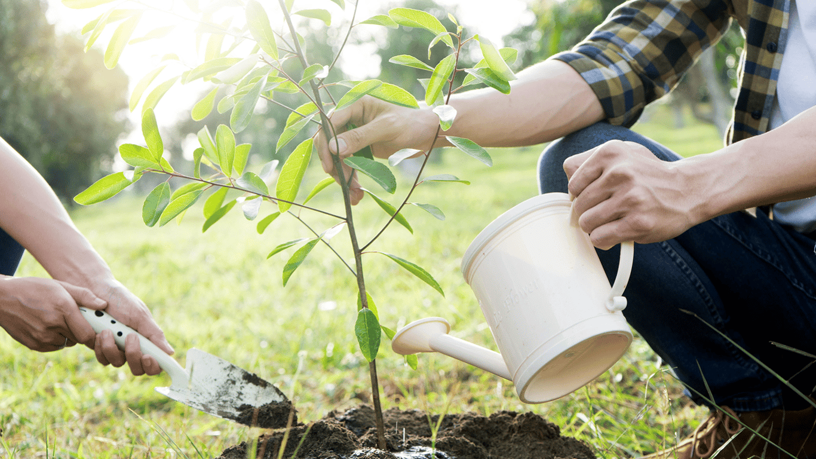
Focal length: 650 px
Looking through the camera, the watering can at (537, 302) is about 51.4 centimetres away.
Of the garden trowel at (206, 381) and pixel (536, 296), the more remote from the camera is the garden trowel at (206, 381).
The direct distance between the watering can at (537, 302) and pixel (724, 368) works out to 28.8 centimetres.
